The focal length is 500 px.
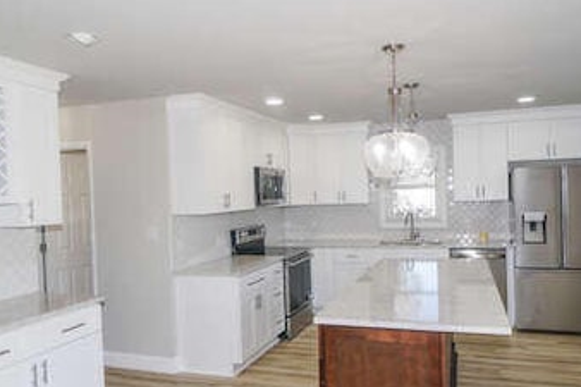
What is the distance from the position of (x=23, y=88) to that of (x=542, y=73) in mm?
3675

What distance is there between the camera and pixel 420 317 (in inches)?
95.5

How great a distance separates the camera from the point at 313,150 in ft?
21.3

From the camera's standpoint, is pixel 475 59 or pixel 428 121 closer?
pixel 475 59

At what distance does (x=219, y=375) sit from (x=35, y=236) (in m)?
1.84

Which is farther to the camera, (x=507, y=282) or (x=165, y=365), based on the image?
(x=507, y=282)

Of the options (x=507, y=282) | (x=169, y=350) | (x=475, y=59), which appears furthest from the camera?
(x=507, y=282)

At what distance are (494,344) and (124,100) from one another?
416cm

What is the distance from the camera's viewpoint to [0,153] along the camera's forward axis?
3.16m

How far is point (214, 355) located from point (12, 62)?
2.67 metres

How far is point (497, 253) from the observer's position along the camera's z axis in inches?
210

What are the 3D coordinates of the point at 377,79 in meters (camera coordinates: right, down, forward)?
(0.69, -0.88, 3.92)

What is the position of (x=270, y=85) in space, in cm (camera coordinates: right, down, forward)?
(-15, -86, 406)

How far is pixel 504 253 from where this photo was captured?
535 centimetres

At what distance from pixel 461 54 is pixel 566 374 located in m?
2.75

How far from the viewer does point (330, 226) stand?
266 inches

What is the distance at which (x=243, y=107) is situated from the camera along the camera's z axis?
16.8 ft

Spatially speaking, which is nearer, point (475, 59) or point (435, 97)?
point (475, 59)

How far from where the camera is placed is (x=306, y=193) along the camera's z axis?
6448 millimetres

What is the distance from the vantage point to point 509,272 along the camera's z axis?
5306 millimetres

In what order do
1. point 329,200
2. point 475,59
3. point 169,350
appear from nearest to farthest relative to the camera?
1. point 475,59
2. point 169,350
3. point 329,200

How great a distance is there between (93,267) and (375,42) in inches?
130

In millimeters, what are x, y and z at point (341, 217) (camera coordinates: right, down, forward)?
(699, 332, 6696)
